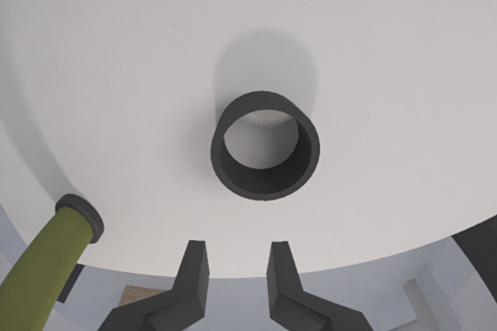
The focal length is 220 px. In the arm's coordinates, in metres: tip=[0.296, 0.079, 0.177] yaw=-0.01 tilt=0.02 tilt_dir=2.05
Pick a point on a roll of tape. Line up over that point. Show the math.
Roll of tape: pixel (277, 175)
Where the gripper would land: (240, 136)
Offset right in the image ≈ 0.037 m
Offset up in the image ≈ -0.034 m
Image right, in the arm's axes = (cos(yaw), sin(yaw)) = (cos(-0.01), sin(-0.01)) = (1.000, -0.010)
Image up, in the arm's axes = (-sin(yaw), cos(yaw)) = (0.010, 1.000)
Move = offset right × image right + offset up × image up = 0.037 × (1.000, -0.010) + (-0.034) × (0.010, 1.000) = (0.037, -0.034) m
Target = tip + move = (0.296, 0.079) + (0.037, -0.034) = (0.333, 0.045) m
Length of the move = √(0.037² + (-0.034)²) = 0.050 m
Lined up before moving (within 0.02 m)? 0.050 ≥ 0.02, so no
